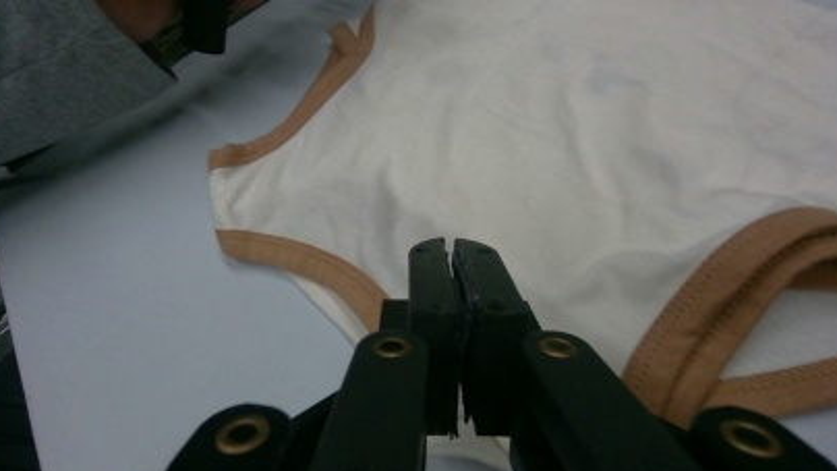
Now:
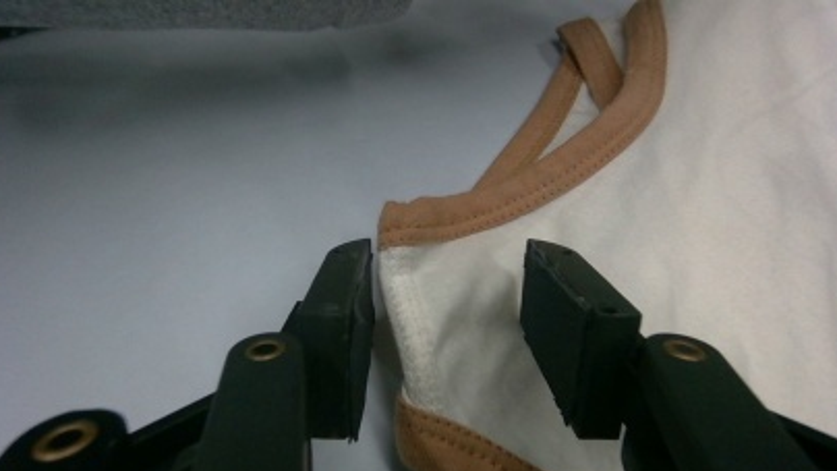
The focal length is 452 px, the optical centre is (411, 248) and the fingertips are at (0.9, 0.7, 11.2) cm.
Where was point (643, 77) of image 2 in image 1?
[364, 43]
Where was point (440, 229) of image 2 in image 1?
[243, 157]
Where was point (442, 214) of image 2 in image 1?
[244, 150]
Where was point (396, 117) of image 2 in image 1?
[232, 107]
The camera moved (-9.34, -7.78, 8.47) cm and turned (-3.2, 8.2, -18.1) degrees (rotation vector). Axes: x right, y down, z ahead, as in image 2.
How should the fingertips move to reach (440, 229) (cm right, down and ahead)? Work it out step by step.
In image 1: (243, 157)
Lens distortion: small
With the camera's turn undone = (243, 157) rotated by (3.2, -8.2, 18.1) degrees = (207, 62)
Shift in x = 207 - 440 = -233 px
Pixels from centre = 207 - 411 = -204 px
Depth = (focal length * move right - pixels from centre * move ahead) / shift = (452 * (-9.34) - (-204) * 8.47) / (-233) = (-4221.68 - (-1727.88)) / (-233) = -2493.8 / (-233) = 10.7 cm
Right of the camera = (x - centre x) * depth / focal length = (440 - 411) * 10.7 / 452 = 0.7 cm
Down from the camera = (y - centre y) * depth / focal length = (229 - 248) * 10.7 / 452 = -0.4 cm
From the fingertips = (right, down, depth) - fingertips = (0.7, -0.4, 10.7) - (0.9, 0.7, 11.2) = (-0.2, -1.1, -0.5) cm
Is that point where the fingertips would close? maybe
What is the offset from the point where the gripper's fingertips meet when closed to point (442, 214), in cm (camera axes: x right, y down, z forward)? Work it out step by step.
In image 1: (244, 150)
Lens distortion: small
With the camera's turn undone = (244, 150) rotated by (3.2, -8.2, 18.1) degrees = (210, 55)
Shift in x = 210 - 442 = -232 px
Pixels from centre = 210 - 411 = -201 px
Depth = (focal length * move right - pixels from centre * move ahead) / shift = (452 * (-9.34) - (-201) * 8.47) / (-232) = (-4221.68 - (-1702.47)) / (-232) = -2519.21 / (-232) = 10.9 cm
Right of the camera = (x - centre x) * depth / focal length = (442 - 411) * 10.9 / 452 = 0.7 cm
Down from the camera = (y - centre y) * depth / focal length = (214 - 248) * 10.9 / 452 = -0.8 cm
From the fingertips = (right, down, depth) - fingertips = (0.7, -0.8, 10.9) - (0.9, 0.7, 11.2) = (-0.2, -1.5, -0.3) cm
Is that point where the fingertips would close? maybe
